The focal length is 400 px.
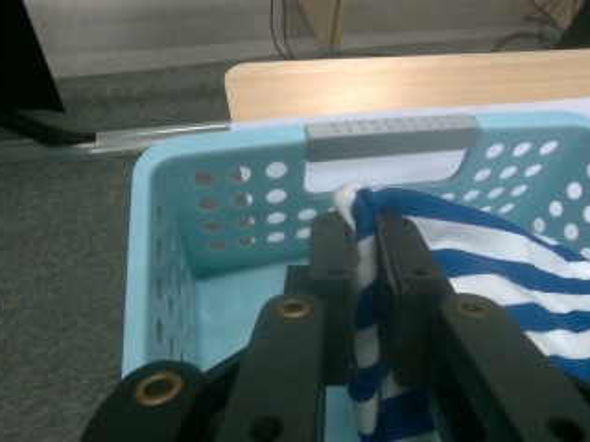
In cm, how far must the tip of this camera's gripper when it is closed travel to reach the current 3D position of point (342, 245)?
2.5

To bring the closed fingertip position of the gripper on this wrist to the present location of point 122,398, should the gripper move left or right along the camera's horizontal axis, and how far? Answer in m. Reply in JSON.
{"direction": "left", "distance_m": 0.041}

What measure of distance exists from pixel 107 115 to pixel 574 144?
1239 mm

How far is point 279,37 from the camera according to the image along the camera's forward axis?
1464 millimetres

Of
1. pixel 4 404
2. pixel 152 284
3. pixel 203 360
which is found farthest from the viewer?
pixel 4 404

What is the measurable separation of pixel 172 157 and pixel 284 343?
0.11 metres

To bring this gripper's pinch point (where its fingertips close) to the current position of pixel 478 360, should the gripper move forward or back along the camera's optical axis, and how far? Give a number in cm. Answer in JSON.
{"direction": "back", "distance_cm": 5.7}

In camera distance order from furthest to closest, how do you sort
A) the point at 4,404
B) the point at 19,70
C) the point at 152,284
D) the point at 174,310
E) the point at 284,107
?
the point at 19,70 > the point at 4,404 > the point at 284,107 > the point at 174,310 > the point at 152,284

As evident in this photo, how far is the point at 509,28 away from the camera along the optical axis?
65.75 inches

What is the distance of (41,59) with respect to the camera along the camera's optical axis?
3.011ft

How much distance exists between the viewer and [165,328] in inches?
5.33

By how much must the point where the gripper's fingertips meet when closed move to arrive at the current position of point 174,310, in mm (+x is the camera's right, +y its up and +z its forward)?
(-62, -26, 41)

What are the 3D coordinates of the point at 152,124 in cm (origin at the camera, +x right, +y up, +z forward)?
(-41.1, 28.0, 118.4)

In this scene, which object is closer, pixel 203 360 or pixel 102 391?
pixel 203 360

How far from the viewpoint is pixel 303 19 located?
1535 mm

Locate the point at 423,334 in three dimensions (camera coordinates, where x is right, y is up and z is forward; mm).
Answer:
(24, -22, 75)

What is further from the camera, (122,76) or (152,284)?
(122,76)

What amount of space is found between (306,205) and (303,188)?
0.037 ft

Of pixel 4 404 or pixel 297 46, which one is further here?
pixel 297 46

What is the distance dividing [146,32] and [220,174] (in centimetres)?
147.6

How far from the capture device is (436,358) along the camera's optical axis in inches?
2.84

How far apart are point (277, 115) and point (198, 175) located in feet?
0.58

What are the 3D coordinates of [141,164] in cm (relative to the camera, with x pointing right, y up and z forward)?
(-5.6, 2.1, 15.1)

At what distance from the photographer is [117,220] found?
1021 mm

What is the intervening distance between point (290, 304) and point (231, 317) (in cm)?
13.6

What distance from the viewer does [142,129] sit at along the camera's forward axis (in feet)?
3.78

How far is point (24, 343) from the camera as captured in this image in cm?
85.1
